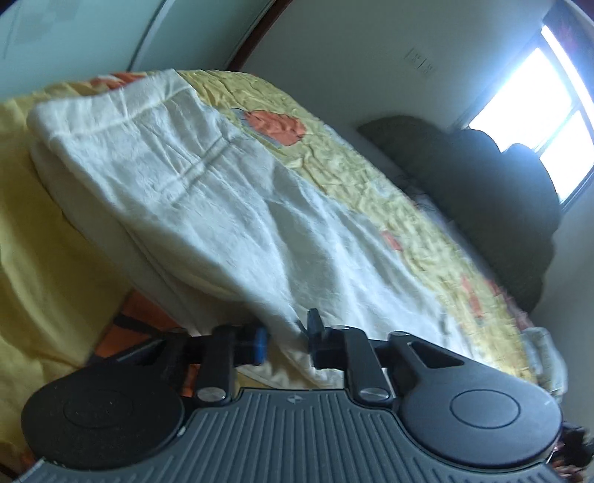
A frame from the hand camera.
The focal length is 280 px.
What's the depth to the white pants near (193, 193)? Report lengths in inches. Tell me briefly.
The depth at the white pants near (193, 193) is 7.2 inches.
How far away does point (367, 173) sit from the point where this was shot? Report lengths in inches. Tell me briefly.
The camera sees point (367, 173) at a depth of 25.0 inches.
Estimate how far from the lens point (318, 121) is. Report lengths in inches. Tell me briefly.
The camera sees point (318, 121) at a depth of 27.2 inches.
Depth to point (348, 187), please. Report lengths in inches. Tell me briefly.
The camera sees point (348, 187) at a depth of 18.2 inches.
What distance is point (300, 20) from the camera at? Report lengths in inches. Tell me briefly.
Point (300, 20) has a depth from the camera of 43.7 inches.
What is the depth value of point (273, 318)? Report lengths in inches. Tell me briefly.
The depth of point (273, 318) is 4.7 inches.
Give the depth of point (253, 169) relative to the camera. Report lengths in inches. Answer in a sentence.
The estimated depth of point (253, 169) from the camera is 9.8 inches.
How far into the scene is point (204, 168), counting from the camera? Report lengths in inches. Tell me briefly.
By my estimate, point (204, 168) is 8.5 inches from the camera.
